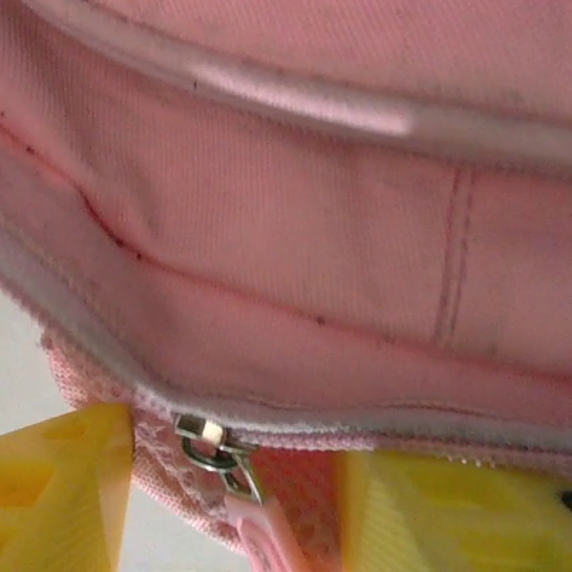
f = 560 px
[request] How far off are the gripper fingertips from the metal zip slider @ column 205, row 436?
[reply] roughly 14 millimeters
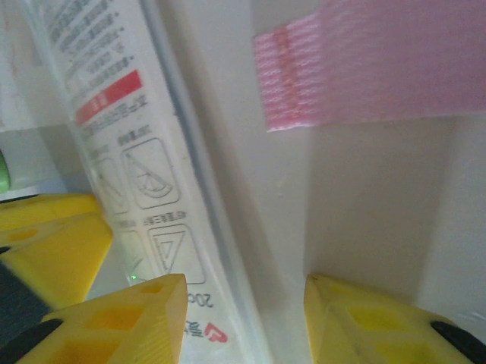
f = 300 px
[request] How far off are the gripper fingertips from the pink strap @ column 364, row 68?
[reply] roughly 70 millimeters
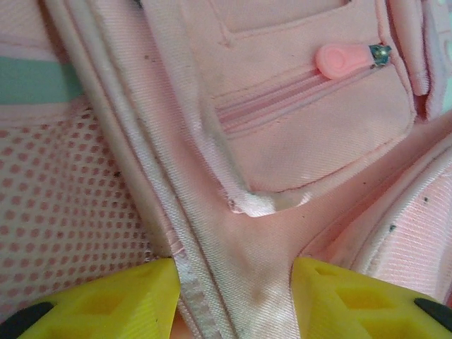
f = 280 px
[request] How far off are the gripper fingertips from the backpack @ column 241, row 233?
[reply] roughly 13 millimeters
